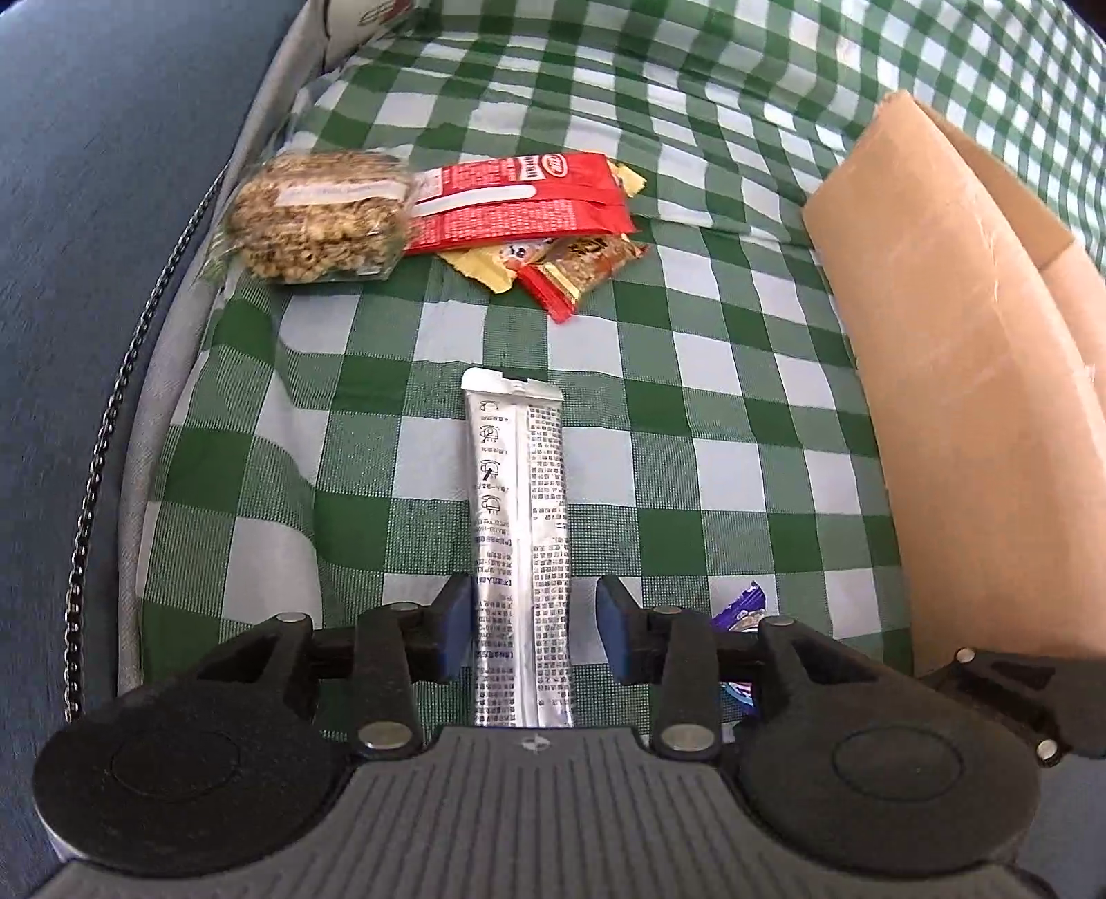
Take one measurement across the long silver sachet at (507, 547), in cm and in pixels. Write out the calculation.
Physical size: about 3.2 cm
Endpoints: (474, 549), (568, 545)
Size in pixels = sqrt((568 - 474)^2 + (549 - 545)^2) = 94 px
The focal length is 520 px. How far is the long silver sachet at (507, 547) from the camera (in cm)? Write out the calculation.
Depth = focal length * physical size / size in pixels = 520 * 3.2 / 94 = 17.7 cm
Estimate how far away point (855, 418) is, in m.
0.240
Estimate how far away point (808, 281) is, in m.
0.279
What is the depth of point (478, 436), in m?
0.177
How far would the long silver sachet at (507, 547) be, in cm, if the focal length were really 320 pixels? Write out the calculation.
Depth = focal length * physical size / size in pixels = 320 * 3.2 / 94 = 10.9 cm
